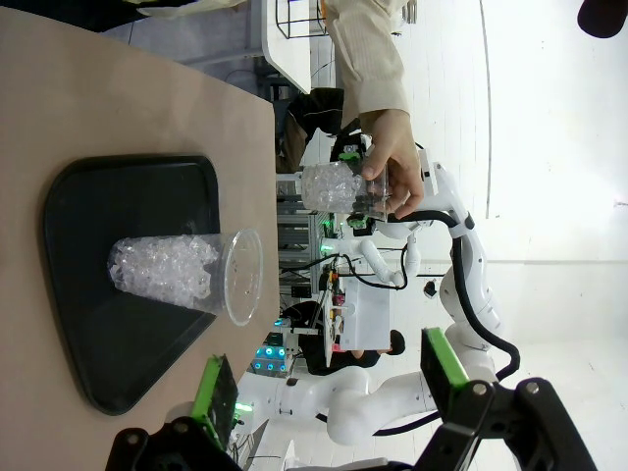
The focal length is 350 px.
The camera is separated from the black tray near (129, 196) by 0.35 m.
The spot at (433, 121) and the iced cup near (185, 274) differ in depth, and the closer of them is the iced cup near (185, 274).
The camera is separated from the spot at (315, 289) by 2.61 m.
